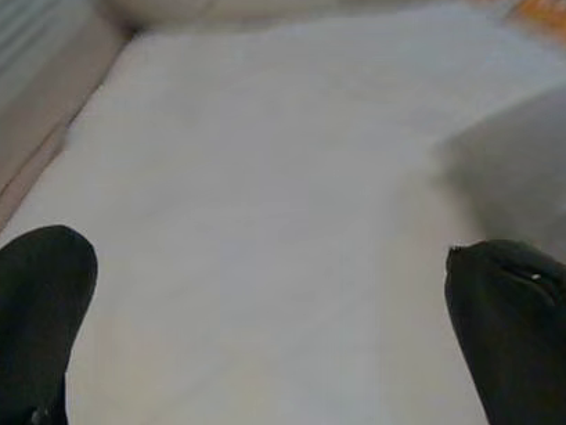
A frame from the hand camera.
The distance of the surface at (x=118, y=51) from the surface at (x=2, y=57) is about 0.340 m.
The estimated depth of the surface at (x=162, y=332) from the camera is 0.400 m.
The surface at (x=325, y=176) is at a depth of 0.586 m.
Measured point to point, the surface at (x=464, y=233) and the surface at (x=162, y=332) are 0.262 m apart.
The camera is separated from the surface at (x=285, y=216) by 0.524 m.
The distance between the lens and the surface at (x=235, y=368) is 0.370 m.
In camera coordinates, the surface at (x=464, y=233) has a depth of 0.491 m.
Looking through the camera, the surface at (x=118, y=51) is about 0.984 m away.
